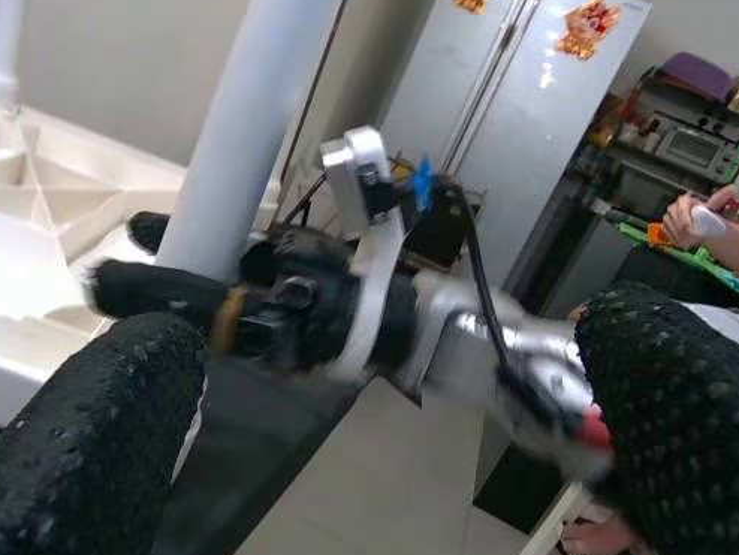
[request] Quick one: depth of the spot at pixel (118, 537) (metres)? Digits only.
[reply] 0.068
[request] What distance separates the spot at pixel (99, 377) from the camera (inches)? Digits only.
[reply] 2.8
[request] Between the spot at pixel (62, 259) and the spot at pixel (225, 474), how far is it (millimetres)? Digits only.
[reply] 213
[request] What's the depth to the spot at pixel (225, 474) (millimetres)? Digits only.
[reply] 358
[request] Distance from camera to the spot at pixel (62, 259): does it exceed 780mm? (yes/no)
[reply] no
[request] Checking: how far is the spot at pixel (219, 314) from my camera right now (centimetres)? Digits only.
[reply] 26.3
